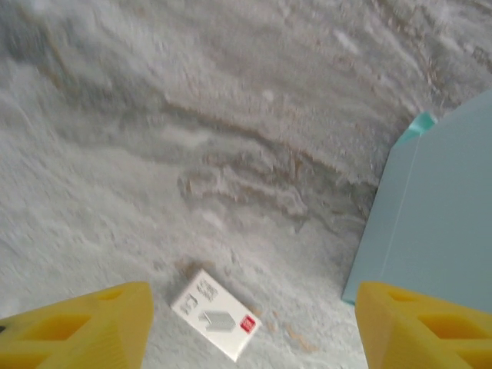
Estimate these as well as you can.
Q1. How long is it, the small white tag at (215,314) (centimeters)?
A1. about 5.4 cm

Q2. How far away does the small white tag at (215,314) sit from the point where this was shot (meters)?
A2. about 0.192 m

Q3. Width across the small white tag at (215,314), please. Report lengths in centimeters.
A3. about 2.9 cm

